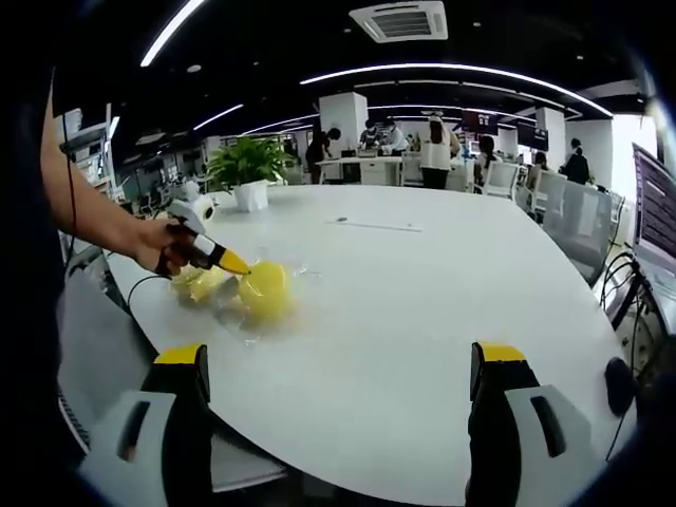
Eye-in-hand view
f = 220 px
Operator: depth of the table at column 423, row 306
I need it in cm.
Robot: approximately 31.5 centimetres
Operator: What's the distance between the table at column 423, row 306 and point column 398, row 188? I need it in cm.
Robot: approximately 96.4 centimetres
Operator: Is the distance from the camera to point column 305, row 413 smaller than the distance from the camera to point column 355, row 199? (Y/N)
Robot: Y
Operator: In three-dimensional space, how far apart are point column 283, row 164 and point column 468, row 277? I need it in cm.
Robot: approximately 84.6 centimetres
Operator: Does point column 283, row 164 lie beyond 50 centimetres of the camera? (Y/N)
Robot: Y
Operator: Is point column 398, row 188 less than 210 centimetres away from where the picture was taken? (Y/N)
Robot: Y
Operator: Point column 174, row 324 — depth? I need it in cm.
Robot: approximately 28.8 centimetres
